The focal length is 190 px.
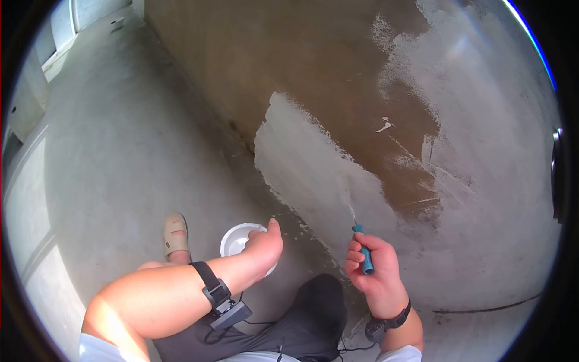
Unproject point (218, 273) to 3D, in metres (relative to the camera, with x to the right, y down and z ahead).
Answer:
(-0.095, 0.138, 0.224)

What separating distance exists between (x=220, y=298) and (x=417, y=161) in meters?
0.42

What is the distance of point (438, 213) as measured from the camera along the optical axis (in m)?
0.31

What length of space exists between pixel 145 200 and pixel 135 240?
0.601 ft

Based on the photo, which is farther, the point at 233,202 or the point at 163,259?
the point at 233,202

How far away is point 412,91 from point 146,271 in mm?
533

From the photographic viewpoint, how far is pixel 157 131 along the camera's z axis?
74.4cm

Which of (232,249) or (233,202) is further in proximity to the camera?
(233,202)

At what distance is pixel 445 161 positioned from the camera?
0.26 metres

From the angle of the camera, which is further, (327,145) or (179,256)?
(179,256)

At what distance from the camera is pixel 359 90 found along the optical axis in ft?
1.05

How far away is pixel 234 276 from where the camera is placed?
234 millimetres

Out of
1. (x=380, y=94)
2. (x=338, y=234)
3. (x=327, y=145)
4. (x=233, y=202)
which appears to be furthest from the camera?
(x=233, y=202)

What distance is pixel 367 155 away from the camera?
0.40 meters

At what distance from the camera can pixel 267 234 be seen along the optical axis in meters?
0.33

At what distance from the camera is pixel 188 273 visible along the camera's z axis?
20.5 centimetres

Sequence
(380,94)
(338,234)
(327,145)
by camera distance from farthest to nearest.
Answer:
(338,234), (327,145), (380,94)

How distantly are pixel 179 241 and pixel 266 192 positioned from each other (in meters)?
0.45

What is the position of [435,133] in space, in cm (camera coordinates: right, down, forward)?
(27.7, -7.8, 25.0)

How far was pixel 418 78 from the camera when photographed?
0.726 ft

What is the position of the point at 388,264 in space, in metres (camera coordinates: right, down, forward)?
(0.168, 0.144, 0.242)

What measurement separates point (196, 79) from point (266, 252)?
0.89 m

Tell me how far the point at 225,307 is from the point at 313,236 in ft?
2.20
